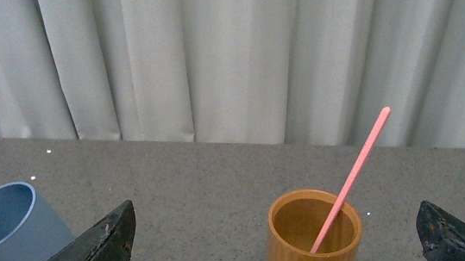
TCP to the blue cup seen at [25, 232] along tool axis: 14.4 centimeters.
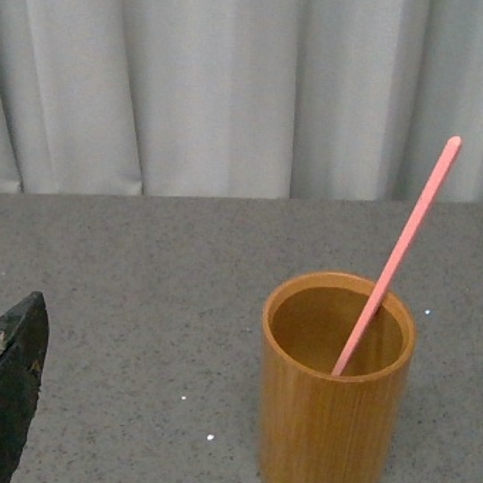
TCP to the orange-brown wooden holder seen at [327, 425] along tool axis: 11.6 centimeters.
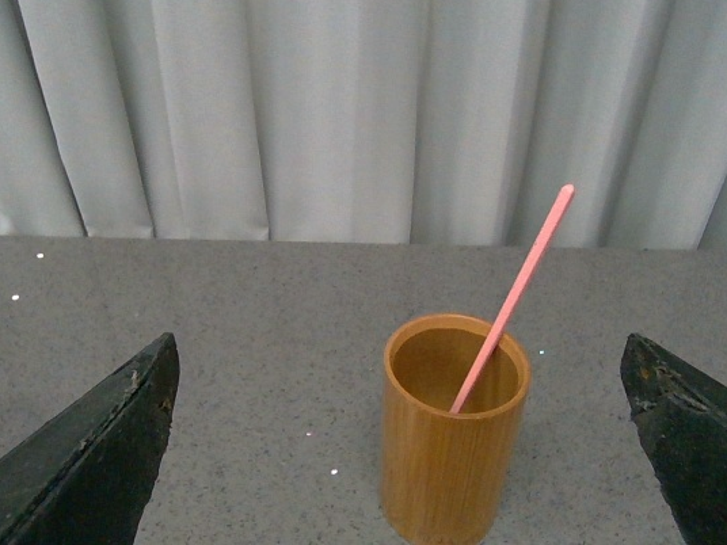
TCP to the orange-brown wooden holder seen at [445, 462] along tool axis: 11.6 centimeters.
